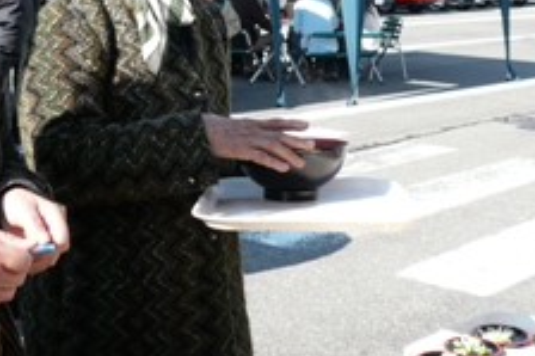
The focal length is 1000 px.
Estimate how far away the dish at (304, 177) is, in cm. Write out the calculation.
Opposite edges: (248, 177), (347, 141)
Real size: about 14.8 cm
Size in the image = sqrt((347 - 248)^2 + (177 - 141)^2) = 105 px
Distance = focal length * real size / size in the image = 1000 * 14.8 / 105 = 141.0 cm
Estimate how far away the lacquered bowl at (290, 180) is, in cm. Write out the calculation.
Opposite edges: (249, 177), (347, 142)
Real size: about 14.7 cm
Size in the image = sqrt((347 - 249)^2 + (177 - 142)^2) = 104 px
Distance = focal length * real size / size in the image = 1000 * 14.7 / 104 = 141.3 cm
